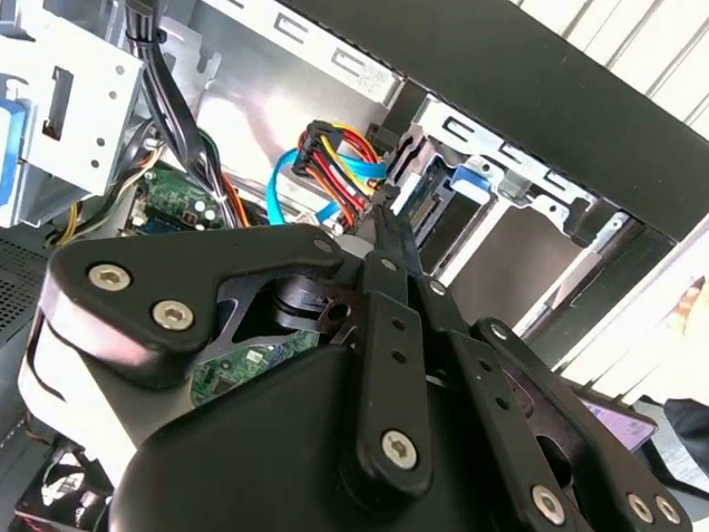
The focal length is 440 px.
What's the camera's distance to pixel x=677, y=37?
approx. 30.4 centimeters
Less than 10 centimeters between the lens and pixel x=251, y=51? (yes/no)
no
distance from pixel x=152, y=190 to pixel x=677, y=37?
approx. 39.6 centimeters
